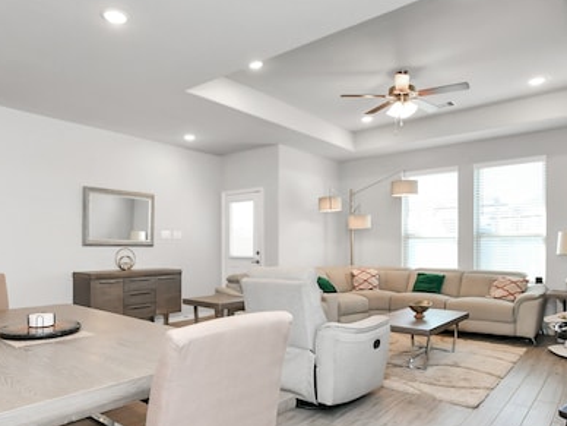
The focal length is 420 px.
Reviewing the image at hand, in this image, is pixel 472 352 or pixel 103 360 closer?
pixel 103 360

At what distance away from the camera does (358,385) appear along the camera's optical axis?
2.94 m

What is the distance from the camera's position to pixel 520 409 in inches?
118

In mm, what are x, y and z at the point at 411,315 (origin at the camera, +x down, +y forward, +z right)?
(1066, 4372, 1308)

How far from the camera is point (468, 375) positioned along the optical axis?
3689 millimetres

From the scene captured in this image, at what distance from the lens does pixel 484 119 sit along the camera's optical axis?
5.73 meters

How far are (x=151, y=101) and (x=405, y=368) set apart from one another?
3650 millimetres

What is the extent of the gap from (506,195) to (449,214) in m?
0.80

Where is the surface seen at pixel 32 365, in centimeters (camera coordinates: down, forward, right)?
(52, 138, -87)

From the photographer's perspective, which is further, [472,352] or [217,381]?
[472,352]

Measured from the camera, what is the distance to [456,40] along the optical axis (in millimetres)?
3890

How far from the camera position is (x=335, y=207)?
650 cm

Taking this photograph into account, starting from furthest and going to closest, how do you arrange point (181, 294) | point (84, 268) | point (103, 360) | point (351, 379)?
1. point (181, 294)
2. point (84, 268)
3. point (351, 379)
4. point (103, 360)

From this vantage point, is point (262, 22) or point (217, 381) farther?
point (262, 22)

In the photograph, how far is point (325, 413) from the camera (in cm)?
285

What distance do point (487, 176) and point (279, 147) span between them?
9.90 feet

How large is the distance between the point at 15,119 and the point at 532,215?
6.54 metres

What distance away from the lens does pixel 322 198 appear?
6583 millimetres

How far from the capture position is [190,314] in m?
6.36

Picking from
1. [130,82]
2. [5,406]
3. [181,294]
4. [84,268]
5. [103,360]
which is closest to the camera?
[5,406]

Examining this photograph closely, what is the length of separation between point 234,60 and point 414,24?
148cm

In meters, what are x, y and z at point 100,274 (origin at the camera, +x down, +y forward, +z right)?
(0.73, 4.82, -2.16)

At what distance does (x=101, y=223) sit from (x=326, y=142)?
132 inches
